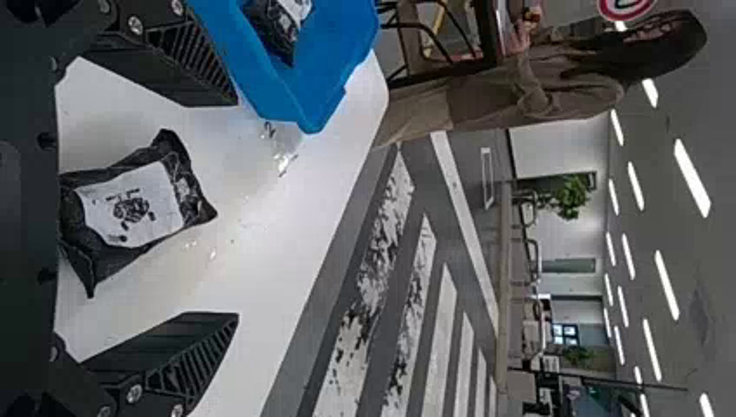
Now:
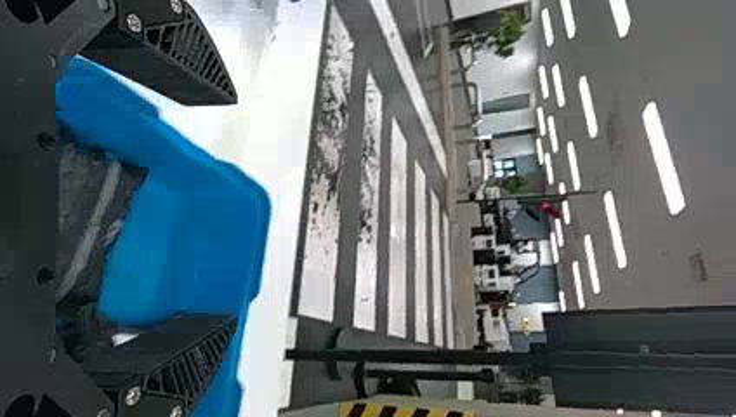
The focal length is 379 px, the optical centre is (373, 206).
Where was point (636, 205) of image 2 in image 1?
out of view
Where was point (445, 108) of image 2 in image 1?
[502, 262]
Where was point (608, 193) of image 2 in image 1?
[703, 397]
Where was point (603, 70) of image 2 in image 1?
[682, 249]
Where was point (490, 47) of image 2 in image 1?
[553, 208]
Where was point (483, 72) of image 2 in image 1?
[545, 230]
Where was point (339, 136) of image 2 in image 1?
[382, 277]
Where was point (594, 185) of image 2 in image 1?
[684, 381]
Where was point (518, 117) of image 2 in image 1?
[581, 281]
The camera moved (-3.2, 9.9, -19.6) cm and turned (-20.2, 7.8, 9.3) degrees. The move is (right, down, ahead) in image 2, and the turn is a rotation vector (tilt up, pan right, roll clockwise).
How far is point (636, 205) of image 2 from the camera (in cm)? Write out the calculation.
Same point in image 1: out of view, so can't triangulate
Depth ≈ 503.2 cm
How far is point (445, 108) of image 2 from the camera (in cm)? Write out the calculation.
Same point in image 1: (502, 262)
Lens distortion: small
With the camera's turn undone = (502, 262) rotated by (20.2, -7.8, -9.3) degrees = (445, 110)
Parallax in y = 110 − 108 = 2 px, too small to triangulate
Depth ≈ 746.7 cm
